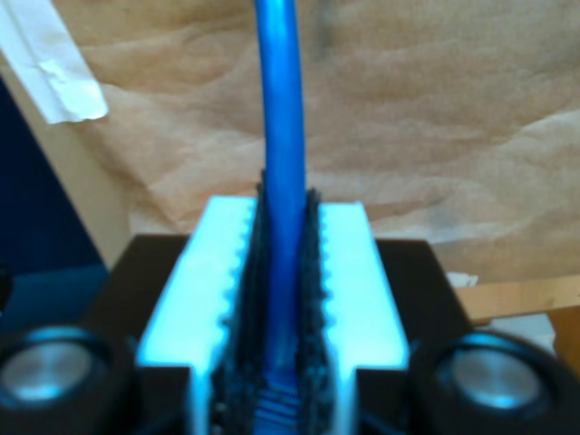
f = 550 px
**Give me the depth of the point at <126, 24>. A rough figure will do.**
As far as I can tell, the point at <126, 24> is 288 mm from the camera.

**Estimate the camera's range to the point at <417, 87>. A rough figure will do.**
The range from the camera to the point at <417, 87> is 322 mm.

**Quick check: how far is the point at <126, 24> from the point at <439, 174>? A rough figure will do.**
The 3D distance between the point at <126, 24> and the point at <439, 174> comes to 209 mm.

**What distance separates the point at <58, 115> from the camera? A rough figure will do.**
The z-distance from the camera to the point at <58, 115> is 324 mm.

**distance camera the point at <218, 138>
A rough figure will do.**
The camera is separated from the point at <218, 138> by 333 mm.

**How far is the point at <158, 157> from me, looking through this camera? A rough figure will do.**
Along the camera's viewing axis, the point at <158, 157> is 340 mm out.

